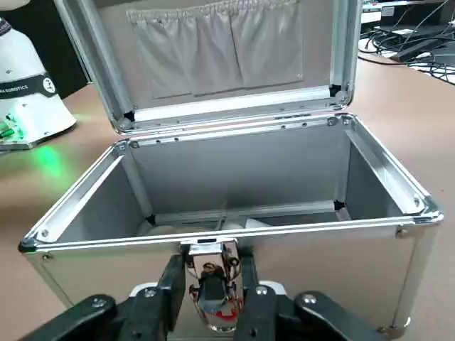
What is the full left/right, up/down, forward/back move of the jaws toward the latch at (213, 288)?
right: 0.0 inches, down: 0.2 inches, back: 0.4 inches

